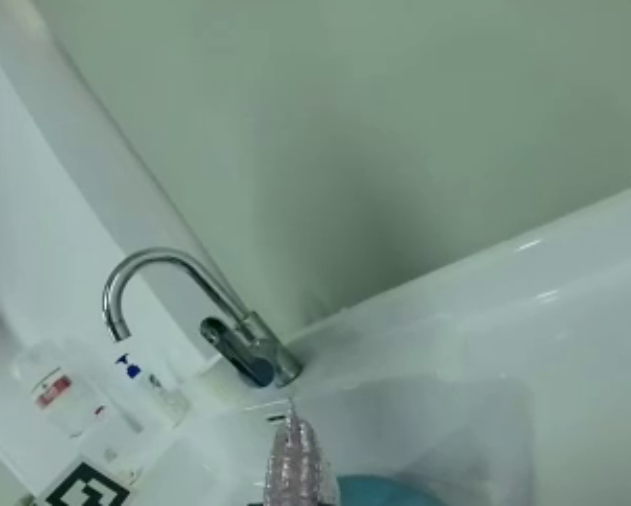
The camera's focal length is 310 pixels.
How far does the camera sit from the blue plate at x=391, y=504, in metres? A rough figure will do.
~0.24 metres
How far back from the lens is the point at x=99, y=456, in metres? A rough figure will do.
~1.00 metres
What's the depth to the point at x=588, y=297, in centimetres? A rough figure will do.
~23 centimetres
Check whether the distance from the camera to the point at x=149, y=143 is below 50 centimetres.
nope
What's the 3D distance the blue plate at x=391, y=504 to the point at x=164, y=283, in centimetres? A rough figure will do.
~58 centimetres
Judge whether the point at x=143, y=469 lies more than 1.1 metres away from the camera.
nope
